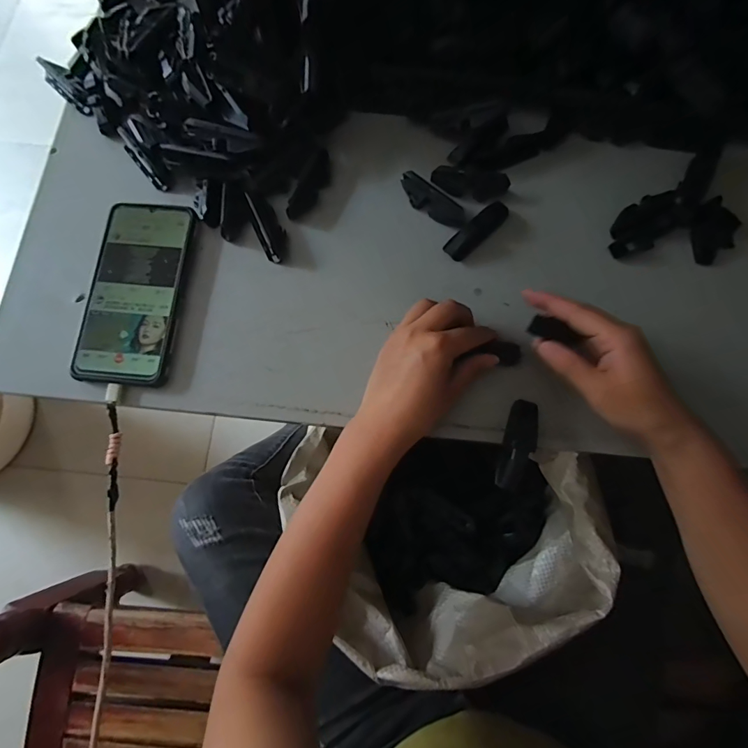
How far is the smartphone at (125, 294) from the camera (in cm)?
37.2
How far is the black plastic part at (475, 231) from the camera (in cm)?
38.2
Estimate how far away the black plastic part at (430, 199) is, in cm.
38.8
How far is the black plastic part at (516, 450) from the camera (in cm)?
33.8
